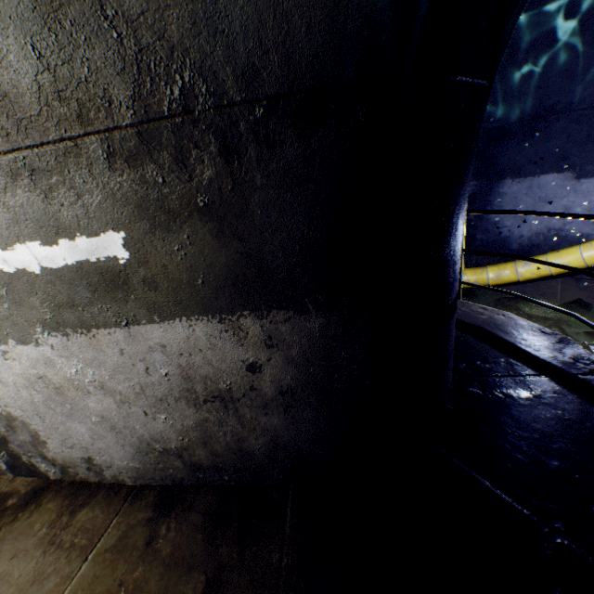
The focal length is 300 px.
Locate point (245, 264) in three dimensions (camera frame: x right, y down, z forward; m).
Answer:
(-0.25, -0.16, 1.43)

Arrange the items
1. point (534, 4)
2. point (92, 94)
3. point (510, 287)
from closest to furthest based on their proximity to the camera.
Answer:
point (92, 94) → point (534, 4) → point (510, 287)

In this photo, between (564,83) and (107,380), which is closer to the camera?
(107,380)

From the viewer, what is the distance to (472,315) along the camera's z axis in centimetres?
378

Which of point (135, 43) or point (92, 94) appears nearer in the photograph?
point (135, 43)

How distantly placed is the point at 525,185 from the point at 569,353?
418cm

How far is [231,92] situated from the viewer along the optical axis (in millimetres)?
1089

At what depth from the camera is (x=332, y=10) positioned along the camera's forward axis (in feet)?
3.21

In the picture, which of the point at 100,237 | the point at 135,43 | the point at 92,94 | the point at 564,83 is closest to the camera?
the point at 135,43

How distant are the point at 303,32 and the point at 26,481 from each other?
11.9 feet

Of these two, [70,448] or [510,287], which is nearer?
[70,448]

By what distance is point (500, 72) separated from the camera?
4.95m

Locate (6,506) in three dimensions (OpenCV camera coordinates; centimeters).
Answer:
(-222, 160, 227)

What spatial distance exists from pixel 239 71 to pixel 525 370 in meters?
3.21

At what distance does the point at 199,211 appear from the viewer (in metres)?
1.33

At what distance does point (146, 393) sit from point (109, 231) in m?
1.02

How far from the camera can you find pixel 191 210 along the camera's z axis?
4.35 feet

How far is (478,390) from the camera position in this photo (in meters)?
2.60

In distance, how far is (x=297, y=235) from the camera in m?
1.37

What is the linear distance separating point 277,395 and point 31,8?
1871mm

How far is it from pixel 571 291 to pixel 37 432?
7.55 metres

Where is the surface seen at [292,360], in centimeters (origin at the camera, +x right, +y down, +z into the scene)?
(-2, 36, 167)

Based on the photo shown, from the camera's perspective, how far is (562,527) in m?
1.61
